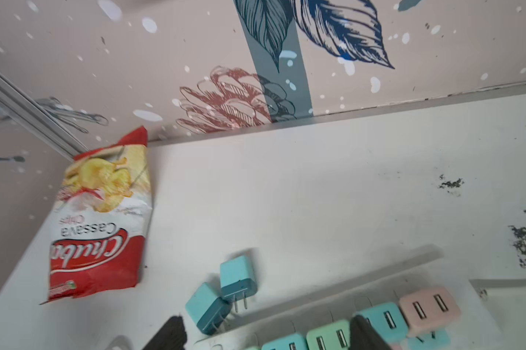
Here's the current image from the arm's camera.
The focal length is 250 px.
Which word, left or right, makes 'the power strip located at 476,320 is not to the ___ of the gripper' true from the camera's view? Left.
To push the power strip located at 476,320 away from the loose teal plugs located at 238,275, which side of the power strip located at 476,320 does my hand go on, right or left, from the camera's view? Left.
